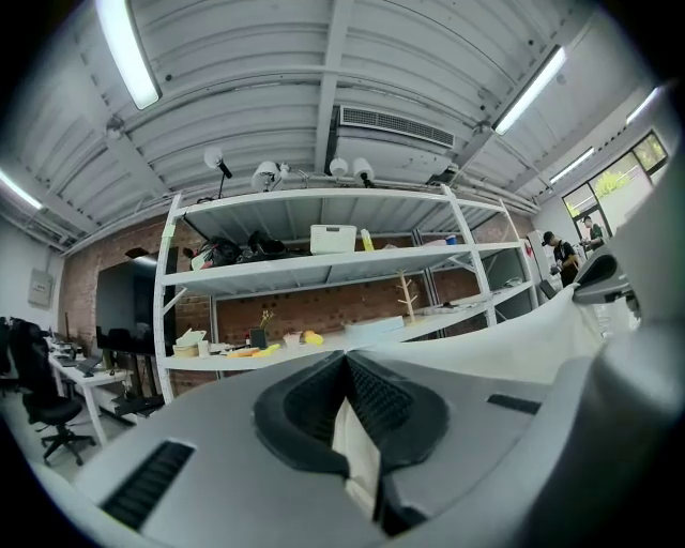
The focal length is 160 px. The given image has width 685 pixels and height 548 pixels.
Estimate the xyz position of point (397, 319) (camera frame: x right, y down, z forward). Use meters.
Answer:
(0.281, 0.235, 0.790)

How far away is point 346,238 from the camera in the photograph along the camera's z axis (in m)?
0.809

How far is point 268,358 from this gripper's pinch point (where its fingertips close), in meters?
0.639

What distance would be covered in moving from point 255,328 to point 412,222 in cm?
165.4

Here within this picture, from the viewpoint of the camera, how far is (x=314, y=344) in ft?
2.293

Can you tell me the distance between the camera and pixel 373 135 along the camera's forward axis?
118.7 centimetres

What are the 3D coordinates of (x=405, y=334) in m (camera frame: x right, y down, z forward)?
(0.298, 0.291, 0.719)

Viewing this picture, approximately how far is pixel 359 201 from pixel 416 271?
36.71 inches

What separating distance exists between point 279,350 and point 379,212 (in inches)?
44.02

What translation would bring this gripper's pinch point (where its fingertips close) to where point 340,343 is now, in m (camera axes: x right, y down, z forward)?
(-0.017, 0.267, 0.602)

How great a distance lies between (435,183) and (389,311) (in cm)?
188.9

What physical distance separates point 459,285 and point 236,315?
90.19 inches

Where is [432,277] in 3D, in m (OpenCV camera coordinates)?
(0.905, 0.040, 1.503)

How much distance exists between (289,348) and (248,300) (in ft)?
2.433

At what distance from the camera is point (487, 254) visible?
1.357 m

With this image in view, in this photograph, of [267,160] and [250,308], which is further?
[267,160]

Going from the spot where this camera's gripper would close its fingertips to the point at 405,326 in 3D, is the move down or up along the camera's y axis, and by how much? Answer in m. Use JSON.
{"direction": "down", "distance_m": 0.221}

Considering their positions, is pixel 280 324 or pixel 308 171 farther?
pixel 308 171

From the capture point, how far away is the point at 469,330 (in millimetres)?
1514

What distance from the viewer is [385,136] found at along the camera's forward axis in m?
1.205

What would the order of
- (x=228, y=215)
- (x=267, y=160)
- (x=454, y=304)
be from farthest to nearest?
(x=267, y=160), (x=454, y=304), (x=228, y=215)

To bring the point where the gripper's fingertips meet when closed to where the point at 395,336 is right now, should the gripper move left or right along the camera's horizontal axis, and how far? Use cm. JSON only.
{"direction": "right", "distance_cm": 23.9}

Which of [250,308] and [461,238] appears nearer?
[250,308]

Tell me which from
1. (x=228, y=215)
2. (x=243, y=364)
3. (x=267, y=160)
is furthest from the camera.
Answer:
(x=267, y=160)

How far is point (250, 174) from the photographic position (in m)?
1.594

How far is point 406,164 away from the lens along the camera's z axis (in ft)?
4.877

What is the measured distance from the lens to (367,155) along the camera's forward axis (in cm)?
134.8
